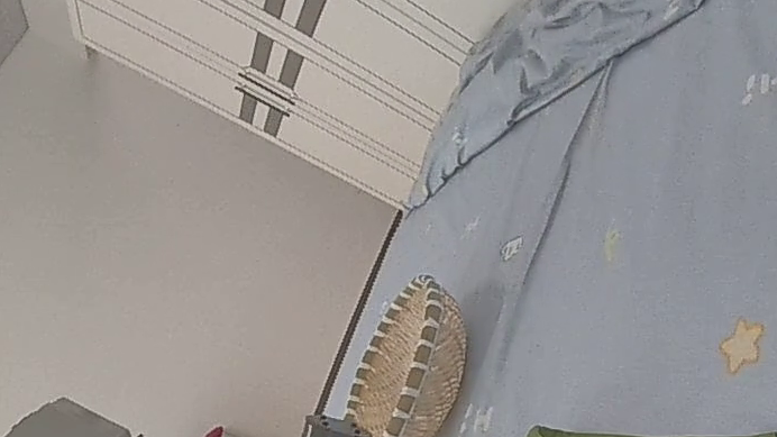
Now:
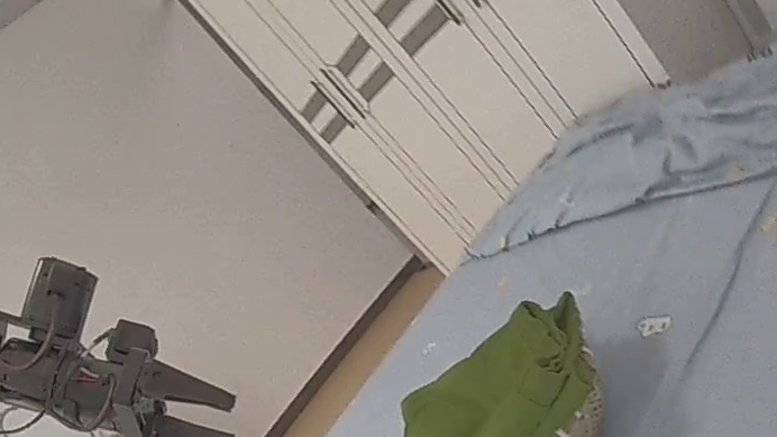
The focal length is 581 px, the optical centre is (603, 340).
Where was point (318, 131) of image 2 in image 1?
[261, 129]
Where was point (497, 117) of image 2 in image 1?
[408, 67]
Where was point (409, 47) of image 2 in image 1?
[305, 29]
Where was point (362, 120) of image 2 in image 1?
[293, 107]
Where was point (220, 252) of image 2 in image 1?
[218, 264]
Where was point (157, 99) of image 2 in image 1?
[114, 146]
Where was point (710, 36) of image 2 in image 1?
out of view
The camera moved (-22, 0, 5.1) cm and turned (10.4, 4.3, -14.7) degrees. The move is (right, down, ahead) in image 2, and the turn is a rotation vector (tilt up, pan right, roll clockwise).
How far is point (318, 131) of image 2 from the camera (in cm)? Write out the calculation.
Match in image 1: (261, 129)
Lens distortion: too large to triangulate
Depth ≈ 224.2 cm
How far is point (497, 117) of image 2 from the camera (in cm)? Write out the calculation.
Match in image 1: (408, 67)
Lens distortion: too large to triangulate
Depth ≈ 174.9 cm
